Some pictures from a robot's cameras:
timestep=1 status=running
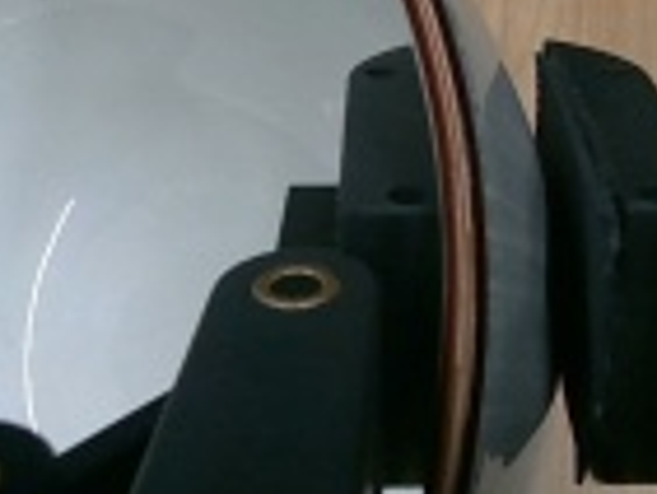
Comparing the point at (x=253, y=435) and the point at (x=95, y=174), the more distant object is the point at (x=95, y=174).
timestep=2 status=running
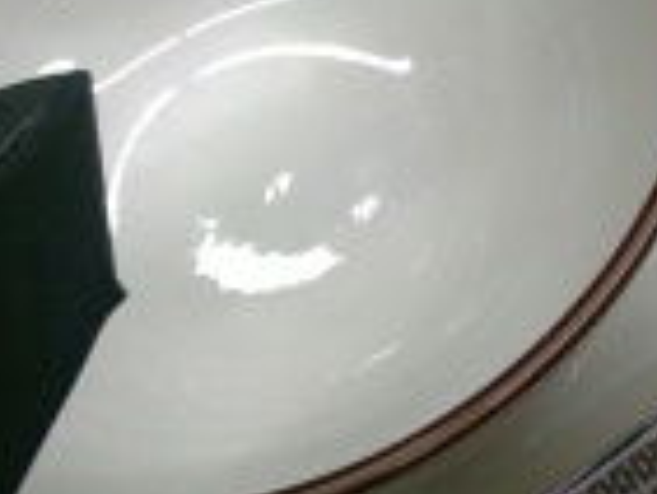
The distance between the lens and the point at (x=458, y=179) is 0.16 m.
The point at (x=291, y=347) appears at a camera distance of 0.16 m.
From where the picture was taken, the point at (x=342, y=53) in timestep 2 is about 0.17 m away.
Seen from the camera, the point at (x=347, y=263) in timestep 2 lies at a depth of 0.16 m.
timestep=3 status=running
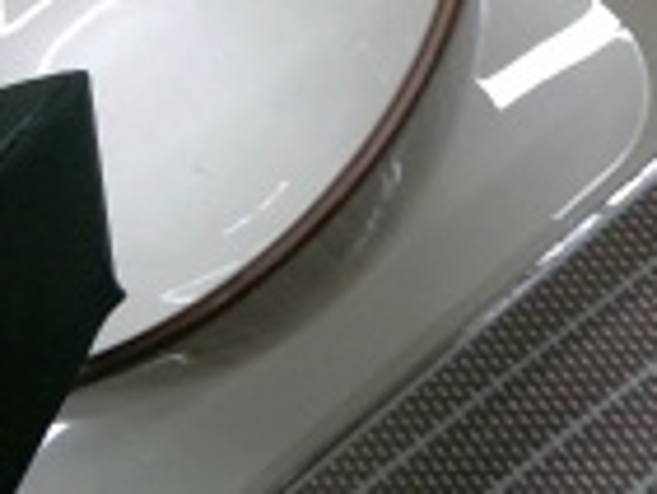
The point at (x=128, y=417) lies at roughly 0.17 m from the camera.
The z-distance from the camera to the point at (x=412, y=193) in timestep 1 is 0.08 m.
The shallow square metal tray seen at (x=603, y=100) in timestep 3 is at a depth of 0.17 m.
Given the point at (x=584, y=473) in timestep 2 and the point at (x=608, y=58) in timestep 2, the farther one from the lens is the point at (x=584, y=473) in timestep 2.
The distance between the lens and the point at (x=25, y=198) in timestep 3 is 0.09 m.
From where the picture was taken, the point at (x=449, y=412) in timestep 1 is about 0.08 m away.
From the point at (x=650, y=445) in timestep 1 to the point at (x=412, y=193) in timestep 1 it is 0.03 m.
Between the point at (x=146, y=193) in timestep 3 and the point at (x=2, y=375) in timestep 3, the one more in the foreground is the point at (x=2, y=375) in timestep 3.
